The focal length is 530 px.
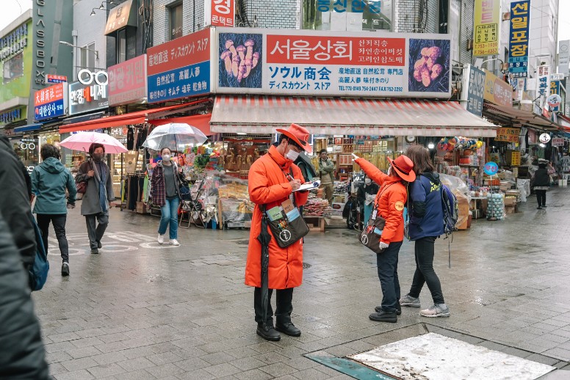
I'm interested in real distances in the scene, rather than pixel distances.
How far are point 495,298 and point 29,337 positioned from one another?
234 inches

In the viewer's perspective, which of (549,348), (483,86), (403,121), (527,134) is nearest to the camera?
(549,348)

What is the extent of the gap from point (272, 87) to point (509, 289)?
8566 millimetres

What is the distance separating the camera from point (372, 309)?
5793 millimetres

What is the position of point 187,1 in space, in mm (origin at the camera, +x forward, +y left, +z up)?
(16609, 3073, 5972)

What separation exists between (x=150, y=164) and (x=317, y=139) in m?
5.05

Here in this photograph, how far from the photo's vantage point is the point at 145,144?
12305mm

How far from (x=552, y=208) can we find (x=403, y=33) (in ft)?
30.8

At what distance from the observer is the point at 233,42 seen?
13492 millimetres

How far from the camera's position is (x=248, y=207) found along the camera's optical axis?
12414 millimetres

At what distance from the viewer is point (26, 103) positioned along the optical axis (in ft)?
93.4

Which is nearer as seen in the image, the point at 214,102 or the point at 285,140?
the point at 285,140

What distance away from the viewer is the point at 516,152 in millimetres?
22438

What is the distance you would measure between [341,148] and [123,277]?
33.1 feet

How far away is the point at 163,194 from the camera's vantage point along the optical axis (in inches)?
379

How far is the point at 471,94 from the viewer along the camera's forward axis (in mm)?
14836

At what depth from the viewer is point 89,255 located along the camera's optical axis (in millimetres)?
8812

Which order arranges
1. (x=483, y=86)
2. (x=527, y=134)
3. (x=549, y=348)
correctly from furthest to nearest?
(x=527, y=134), (x=483, y=86), (x=549, y=348)

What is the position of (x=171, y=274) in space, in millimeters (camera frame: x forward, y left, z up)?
(7426, 1602, -1198)

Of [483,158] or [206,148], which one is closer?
[206,148]

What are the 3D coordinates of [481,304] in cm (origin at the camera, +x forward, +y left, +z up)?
(602, -225, -132)

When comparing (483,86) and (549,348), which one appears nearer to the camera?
(549,348)

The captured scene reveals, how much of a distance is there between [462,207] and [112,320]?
9.47 metres
